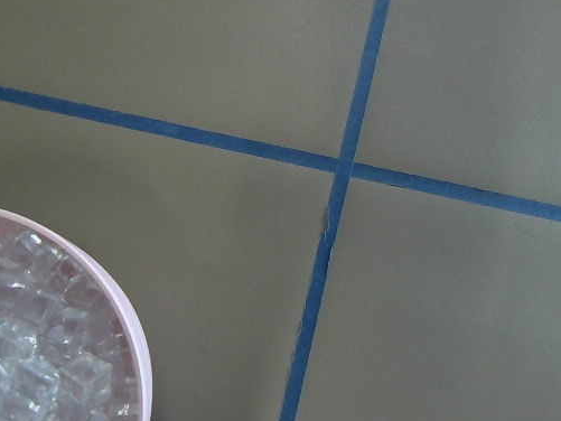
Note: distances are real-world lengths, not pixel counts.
Straight-line distance, the point at (426, 73) to the point at (156, 12)? Reply in plain English.
Answer: I'd say 0.191 meters.
Tell me the distance between the point at (367, 305) and the point at (92, 218). Reply in plain English.
Answer: Somewhere around 0.195 meters.
The point at (473, 327) and the point at (263, 259): distance? Reply in plain English.
Answer: Roughly 0.143 meters.
Compute the depth of the point at (367, 305) in camera coordinates. Reply in plain English.
Answer: It's 0.338 meters away.
